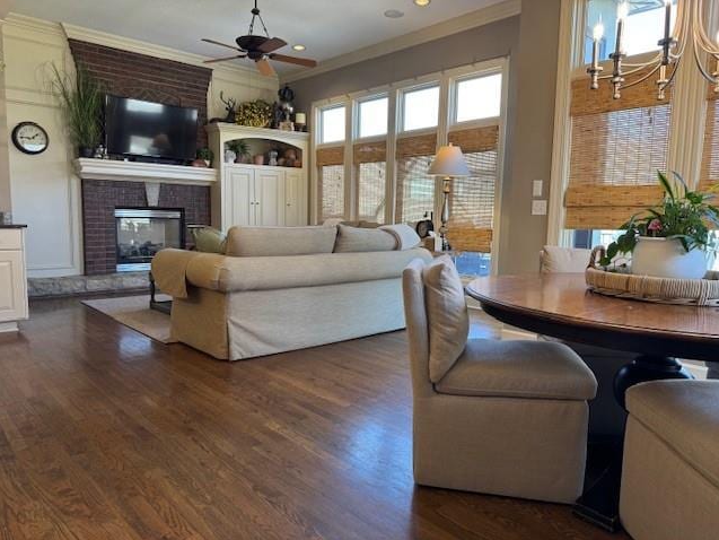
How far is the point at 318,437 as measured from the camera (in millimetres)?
2242

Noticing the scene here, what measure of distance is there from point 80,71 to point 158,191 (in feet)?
5.53

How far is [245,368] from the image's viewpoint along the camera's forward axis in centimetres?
322

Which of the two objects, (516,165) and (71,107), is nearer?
(516,165)

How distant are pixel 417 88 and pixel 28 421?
17.6ft

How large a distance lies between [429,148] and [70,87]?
4.49m

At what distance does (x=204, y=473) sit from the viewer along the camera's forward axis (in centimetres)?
191

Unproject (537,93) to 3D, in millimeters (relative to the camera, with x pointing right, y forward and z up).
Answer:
(1469, 4049, 1455)

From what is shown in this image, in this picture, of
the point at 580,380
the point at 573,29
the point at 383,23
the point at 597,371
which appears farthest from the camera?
the point at 383,23

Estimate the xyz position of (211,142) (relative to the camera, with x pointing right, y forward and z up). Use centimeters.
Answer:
(-217, 722, 187)

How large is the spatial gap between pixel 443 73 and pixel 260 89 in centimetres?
339

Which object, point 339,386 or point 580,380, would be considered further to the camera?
point 339,386

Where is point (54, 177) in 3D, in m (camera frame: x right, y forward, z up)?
(-3.74, 6.02, 1.13)

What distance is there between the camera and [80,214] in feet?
20.5

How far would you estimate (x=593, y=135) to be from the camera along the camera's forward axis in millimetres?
3834

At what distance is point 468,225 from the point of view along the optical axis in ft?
18.4

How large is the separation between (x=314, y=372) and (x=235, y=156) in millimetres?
4912

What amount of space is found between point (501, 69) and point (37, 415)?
5052 mm

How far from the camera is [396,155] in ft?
20.9

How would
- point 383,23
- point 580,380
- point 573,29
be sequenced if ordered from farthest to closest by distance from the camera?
1. point 383,23
2. point 573,29
3. point 580,380

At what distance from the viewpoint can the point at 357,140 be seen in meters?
6.94

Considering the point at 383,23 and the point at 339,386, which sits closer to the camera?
the point at 339,386

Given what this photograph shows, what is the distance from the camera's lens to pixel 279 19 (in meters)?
5.66
